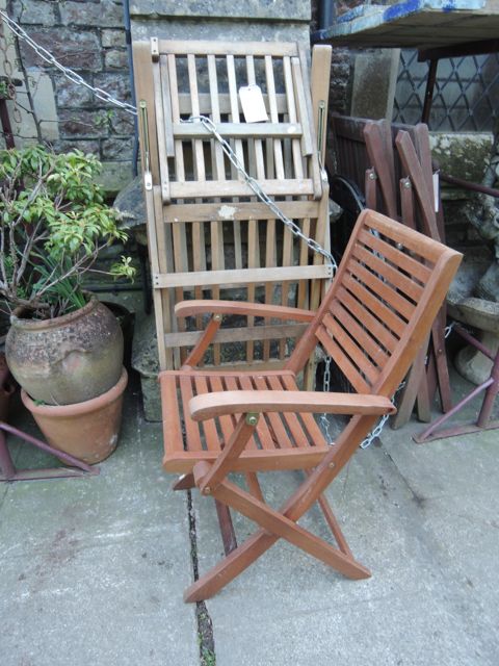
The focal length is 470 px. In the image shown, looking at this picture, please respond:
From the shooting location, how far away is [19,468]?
7.64 feet

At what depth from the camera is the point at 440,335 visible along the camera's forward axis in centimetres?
251

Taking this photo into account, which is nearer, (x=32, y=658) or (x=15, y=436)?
(x=32, y=658)

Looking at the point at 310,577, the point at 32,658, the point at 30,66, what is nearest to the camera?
the point at 32,658

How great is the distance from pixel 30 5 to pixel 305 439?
9.33ft

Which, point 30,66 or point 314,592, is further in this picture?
point 30,66

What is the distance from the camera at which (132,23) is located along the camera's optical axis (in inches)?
82.2

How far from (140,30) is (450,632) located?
2.71 meters

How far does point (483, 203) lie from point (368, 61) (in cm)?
150

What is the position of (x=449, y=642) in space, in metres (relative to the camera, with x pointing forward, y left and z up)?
(1.61, -0.68, -1.06)

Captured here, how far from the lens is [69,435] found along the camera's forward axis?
2.25 metres

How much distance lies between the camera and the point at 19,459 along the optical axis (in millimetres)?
2391

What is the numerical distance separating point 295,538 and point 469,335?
1.63 m

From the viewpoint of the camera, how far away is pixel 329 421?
2680 millimetres

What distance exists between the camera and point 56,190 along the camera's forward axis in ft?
7.06

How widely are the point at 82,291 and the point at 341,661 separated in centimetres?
190

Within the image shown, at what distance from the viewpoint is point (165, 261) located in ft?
6.64

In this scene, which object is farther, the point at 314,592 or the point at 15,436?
the point at 15,436

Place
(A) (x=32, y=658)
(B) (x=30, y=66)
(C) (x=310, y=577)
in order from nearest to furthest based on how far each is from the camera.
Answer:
1. (A) (x=32, y=658)
2. (C) (x=310, y=577)
3. (B) (x=30, y=66)

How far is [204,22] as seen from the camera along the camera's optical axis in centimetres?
215

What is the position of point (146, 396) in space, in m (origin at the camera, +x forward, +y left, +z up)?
(2.54, 0.56, -0.35)

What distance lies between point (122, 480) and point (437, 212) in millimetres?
2006

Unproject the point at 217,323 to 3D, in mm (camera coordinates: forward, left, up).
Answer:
(2018, 136, 42)
